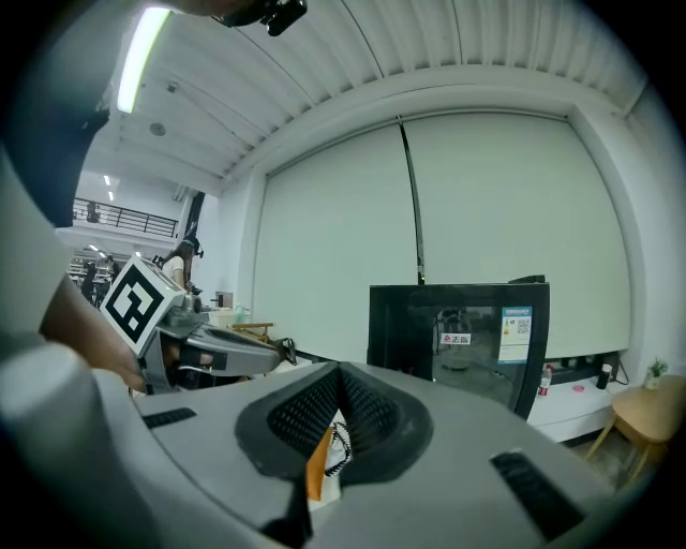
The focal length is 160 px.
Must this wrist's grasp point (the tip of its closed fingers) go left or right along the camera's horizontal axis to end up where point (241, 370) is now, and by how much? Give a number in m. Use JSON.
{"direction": "left", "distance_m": 0.092}

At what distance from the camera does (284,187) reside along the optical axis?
163.0 centimetres

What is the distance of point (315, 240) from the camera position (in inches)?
52.72

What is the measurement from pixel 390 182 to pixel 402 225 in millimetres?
368

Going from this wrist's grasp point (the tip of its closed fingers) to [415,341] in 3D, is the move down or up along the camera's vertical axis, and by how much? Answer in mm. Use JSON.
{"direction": "down", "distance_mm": 69}

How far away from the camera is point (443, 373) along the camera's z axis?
25.7 cm

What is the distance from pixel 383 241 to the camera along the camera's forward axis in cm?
107.5

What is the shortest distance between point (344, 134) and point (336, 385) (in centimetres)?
190.1

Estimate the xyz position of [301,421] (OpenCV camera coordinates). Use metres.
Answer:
(-0.019, 0.067, 0.060)

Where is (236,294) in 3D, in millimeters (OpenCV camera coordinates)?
(-1132, 162, 1549)

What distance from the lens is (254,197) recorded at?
169.9 centimetres

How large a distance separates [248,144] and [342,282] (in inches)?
84.31

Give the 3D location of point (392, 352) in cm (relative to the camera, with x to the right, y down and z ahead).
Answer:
(10.4, 15.1, 31.0)

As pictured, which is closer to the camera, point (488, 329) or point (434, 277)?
point (488, 329)

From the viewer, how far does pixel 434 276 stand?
0.93 metres

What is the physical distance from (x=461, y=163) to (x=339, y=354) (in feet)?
5.43

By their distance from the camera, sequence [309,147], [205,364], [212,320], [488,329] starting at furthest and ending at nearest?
1. [309,147]
2. [212,320]
3. [488,329]
4. [205,364]

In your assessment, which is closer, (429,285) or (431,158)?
(429,285)

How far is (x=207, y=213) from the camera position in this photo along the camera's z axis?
7.798ft

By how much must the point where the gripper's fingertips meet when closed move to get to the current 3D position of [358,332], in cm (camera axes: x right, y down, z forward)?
(12.0, 32.2, 98.5)

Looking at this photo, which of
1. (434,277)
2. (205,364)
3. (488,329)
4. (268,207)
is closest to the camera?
(205,364)

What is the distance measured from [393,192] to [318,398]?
127.1cm

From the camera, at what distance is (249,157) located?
5.352 ft

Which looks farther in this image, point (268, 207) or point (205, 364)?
point (268, 207)

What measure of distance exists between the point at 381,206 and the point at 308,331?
1.14m

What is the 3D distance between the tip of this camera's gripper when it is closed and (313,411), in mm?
41

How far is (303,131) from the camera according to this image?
1.27 metres
